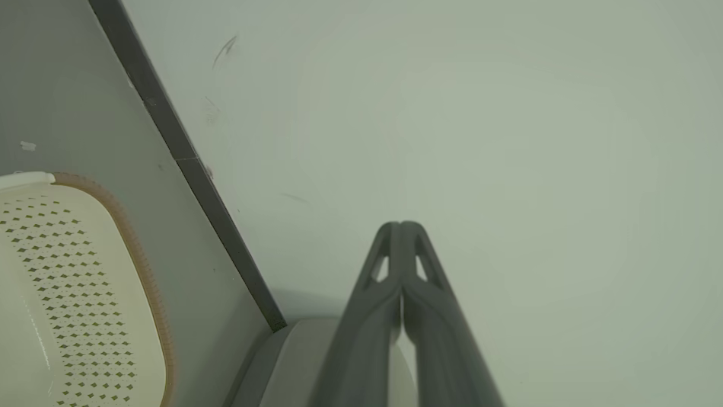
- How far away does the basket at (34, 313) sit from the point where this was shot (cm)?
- 43.0 cm
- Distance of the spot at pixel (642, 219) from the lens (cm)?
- 52.6 cm
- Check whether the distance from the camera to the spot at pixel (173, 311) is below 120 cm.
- yes
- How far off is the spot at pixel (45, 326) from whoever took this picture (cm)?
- 43.6 cm
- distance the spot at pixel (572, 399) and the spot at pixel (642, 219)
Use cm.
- 56.7 cm
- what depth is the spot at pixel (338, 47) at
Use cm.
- 48.6 cm
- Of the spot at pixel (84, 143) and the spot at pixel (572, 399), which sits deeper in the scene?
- the spot at pixel (572, 399)
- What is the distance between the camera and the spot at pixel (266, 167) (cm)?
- 64.0 cm
